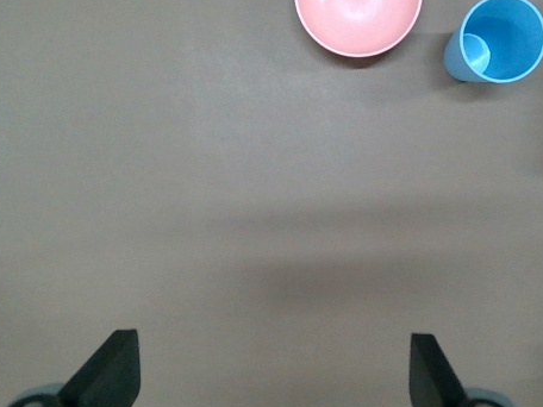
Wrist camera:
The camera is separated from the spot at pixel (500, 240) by 54.4 cm.
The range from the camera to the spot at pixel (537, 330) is 55.4 cm.
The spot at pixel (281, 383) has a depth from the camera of 59.2 cm.
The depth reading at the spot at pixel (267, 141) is 55.3 cm.
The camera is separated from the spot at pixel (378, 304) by 56.7 cm.
